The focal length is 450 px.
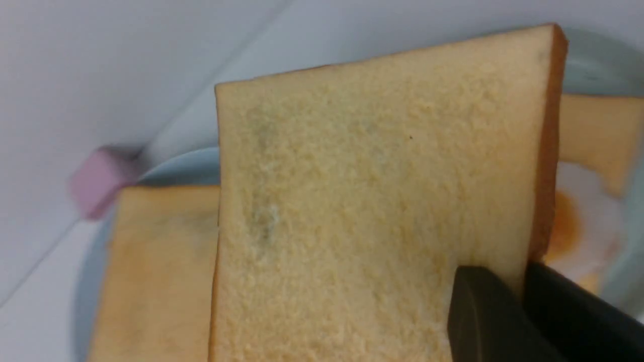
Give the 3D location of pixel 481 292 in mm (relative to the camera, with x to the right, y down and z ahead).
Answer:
(34, 23, 100)

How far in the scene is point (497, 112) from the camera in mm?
115

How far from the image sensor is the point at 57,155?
1.019 ft

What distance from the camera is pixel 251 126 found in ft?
0.501

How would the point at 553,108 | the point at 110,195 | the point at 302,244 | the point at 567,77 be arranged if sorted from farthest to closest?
the point at 110,195 → the point at 567,77 → the point at 302,244 → the point at 553,108

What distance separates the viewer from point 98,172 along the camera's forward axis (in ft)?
1.038

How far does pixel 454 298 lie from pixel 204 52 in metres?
0.280

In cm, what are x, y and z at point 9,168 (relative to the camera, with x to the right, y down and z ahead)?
(-20.2, -1.1, 29.2)

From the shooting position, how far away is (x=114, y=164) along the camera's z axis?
322 mm

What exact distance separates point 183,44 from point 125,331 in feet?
0.619

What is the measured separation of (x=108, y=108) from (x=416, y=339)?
0.895 feet

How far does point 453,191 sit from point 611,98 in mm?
166

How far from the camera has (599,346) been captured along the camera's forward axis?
85 millimetres

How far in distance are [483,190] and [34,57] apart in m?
0.251

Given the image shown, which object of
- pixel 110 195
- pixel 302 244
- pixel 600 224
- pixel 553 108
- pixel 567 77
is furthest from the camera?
pixel 110 195

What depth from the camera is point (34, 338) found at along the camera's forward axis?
34.4 centimetres

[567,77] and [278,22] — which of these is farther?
[278,22]

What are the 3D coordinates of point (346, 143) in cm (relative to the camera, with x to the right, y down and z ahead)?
(0.6, -1.3, 13.6)

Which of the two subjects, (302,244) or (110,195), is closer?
(302,244)

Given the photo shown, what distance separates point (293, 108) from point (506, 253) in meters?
0.078

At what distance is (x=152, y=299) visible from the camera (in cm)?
26.4

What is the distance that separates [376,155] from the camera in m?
0.130

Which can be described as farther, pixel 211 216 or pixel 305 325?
pixel 211 216
